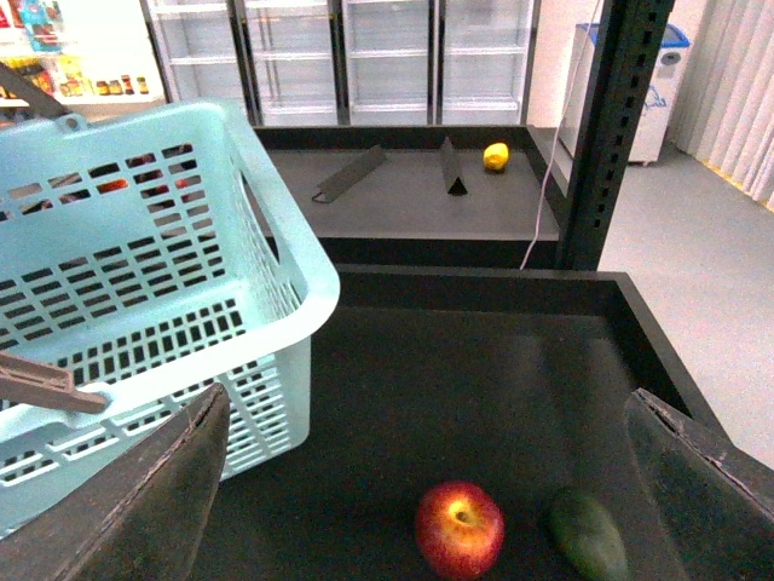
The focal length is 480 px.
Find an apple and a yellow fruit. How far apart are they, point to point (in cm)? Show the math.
Apple: pixel (460, 528), depth ≈ 41.8 cm
Yellow fruit: pixel (496, 156), depth ≈ 129.2 cm
Gap across the image ≈ 62.2 cm
Depth gap = 129.2 − 41.8 = 87.4 cm
Distance = √(gap across the image² + depth gap²) = √(62.2² + 87.4²) = 107.3 cm
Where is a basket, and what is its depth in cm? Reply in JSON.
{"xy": [146, 315], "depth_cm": 48.4}
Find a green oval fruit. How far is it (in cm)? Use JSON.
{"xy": [587, 535], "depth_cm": 43.0}
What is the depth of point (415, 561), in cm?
45.4
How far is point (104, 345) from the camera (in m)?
0.471
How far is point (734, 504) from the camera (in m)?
0.071
